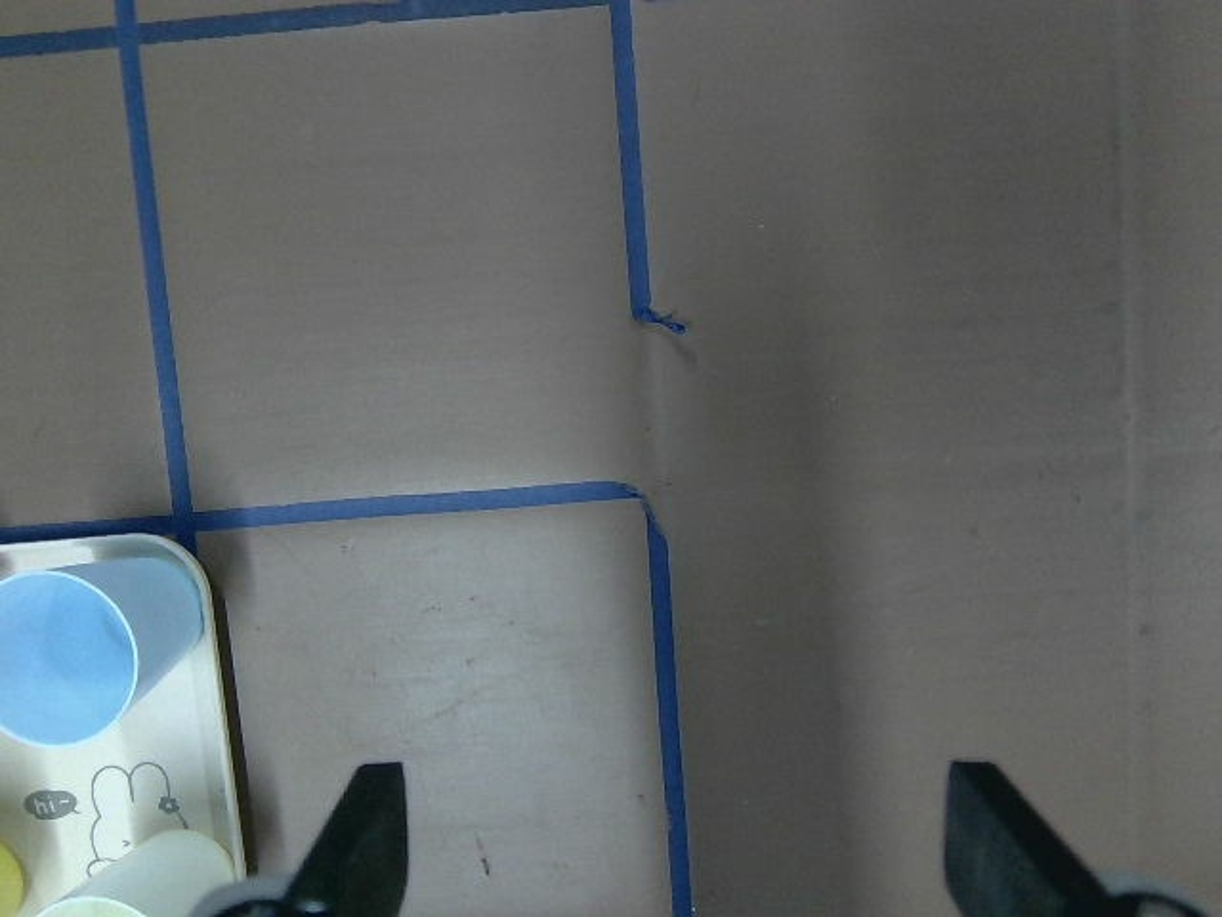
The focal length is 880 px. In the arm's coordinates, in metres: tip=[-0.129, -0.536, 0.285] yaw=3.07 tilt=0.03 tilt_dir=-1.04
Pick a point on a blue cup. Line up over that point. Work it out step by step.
Blue cup: pixel (69, 652)
Going straight down, the gripper lands at: (650, 529)
Offset right in the image ≈ -0.284 m
Offset up in the image ≈ -0.054 m
Image right, in the arm's axes = (cos(yaw), sin(yaw)) = (cos(3.07), sin(3.07)) = (-0.997, 0.072)
Image up, in the arm's axes = (-sin(yaw), cos(yaw)) = (-0.072, -0.997)
Move = offset right × image right + offset up × image up = -0.284 × (-0.997, 0.072) + (-0.054) × (-0.072, -0.997) = (0.287, 0.033) m
Target = tip + move = (-0.129, -0.536) + (0.287, 0.033) = (0.158, -0.503) m
Distance to move = √(0.287² + 0.033²) = 0.289 m
Already lined up (within 0.02 m)? 0.289 ≥ 0.02, so no
